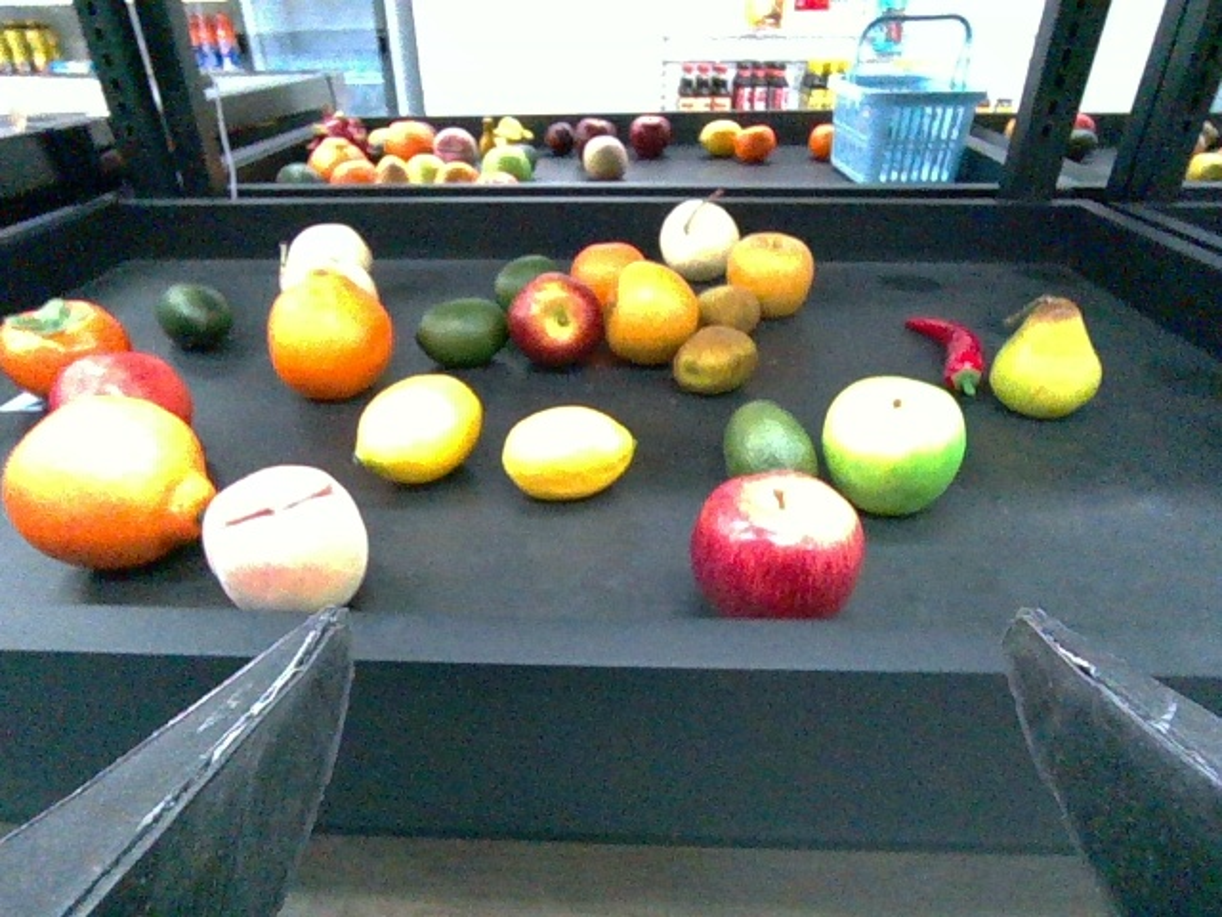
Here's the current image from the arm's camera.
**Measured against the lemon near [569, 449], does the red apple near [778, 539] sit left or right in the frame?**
right

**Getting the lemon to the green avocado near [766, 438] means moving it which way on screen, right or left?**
right

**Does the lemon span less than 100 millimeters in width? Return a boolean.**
true

